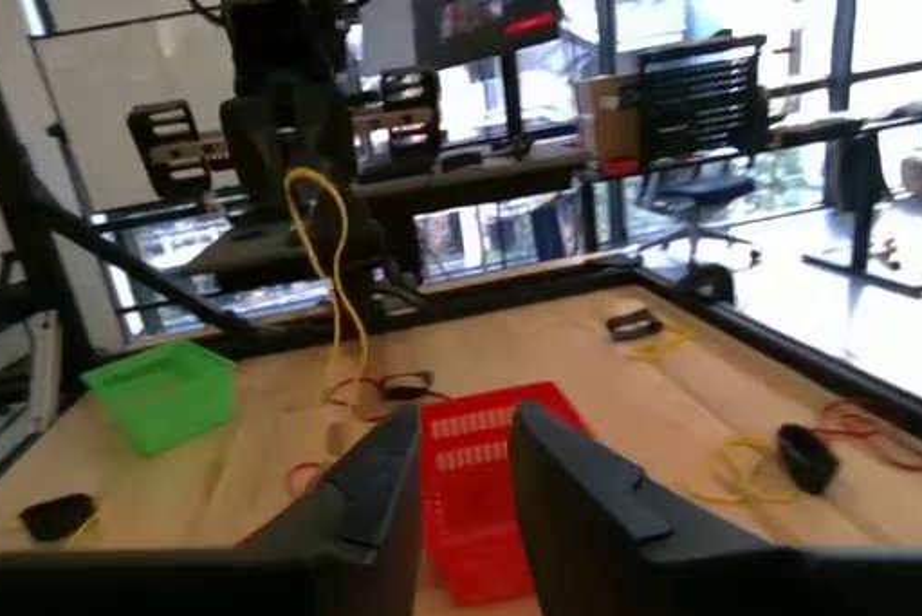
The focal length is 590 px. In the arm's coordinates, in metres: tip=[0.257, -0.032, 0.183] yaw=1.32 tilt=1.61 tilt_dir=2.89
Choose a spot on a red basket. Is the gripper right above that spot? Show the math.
Red basket: pixel (488, 474)
Spot straight below the gripper: below the picture
Error right in the picture ≈ 0.012 m
Error up in the picture ≈ 0.276 m
Picture right, in the arm's axes = (cos(yaw), sin(yaw)) = (cos(1.32), sin(1.32)) = (0.248, 0.969)
Picture up, in the arm's axes = (-sin(yaw), cos(yaw)) = (-0.969, 0.248)
Move = error right × picture right + error up × picture up = 0.012 × (0.248, 0.969) + 0.276 × (-0.969, 0.248) = (-0.264, 0.080) m
Goal = tip + move = (0.257, -0.032) + (-0.264, 0.080) = (-0.007, 0.048) m
Distance to move = √((-0.264)² + 0.080²) = 0.276 m
Lined up (within 0.02 m)? 0.276 ≥ 0.02, so no
